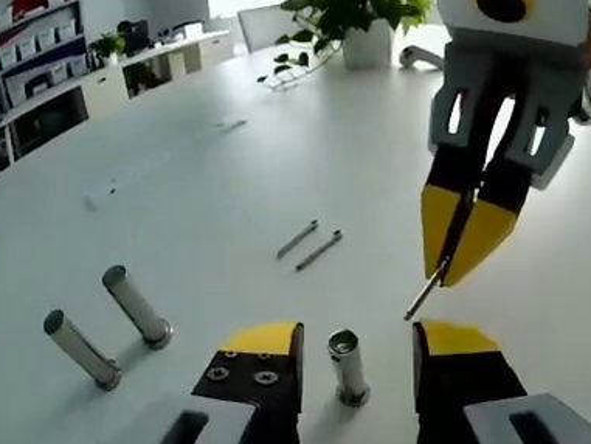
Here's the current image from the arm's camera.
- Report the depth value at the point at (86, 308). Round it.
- 25 cm
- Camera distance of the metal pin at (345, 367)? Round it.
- 14 cm
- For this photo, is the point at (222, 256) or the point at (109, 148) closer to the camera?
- the point at (222, 256)
